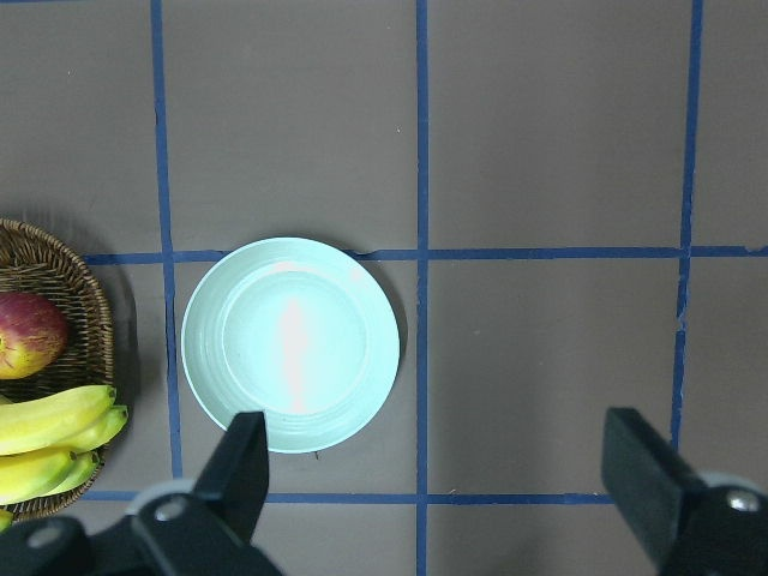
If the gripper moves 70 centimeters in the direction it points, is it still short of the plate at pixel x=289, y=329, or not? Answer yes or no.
no
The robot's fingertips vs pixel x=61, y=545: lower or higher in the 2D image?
In the 2D image, the robot's fingertips appear higher than pixel x=61, y=545.
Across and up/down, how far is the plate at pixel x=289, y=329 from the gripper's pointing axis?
Move the gripper 4.6 inches to the left and 3.0 inches down.
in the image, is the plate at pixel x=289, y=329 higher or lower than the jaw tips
The plate at pixel x=289, y=329 is higher in the image.
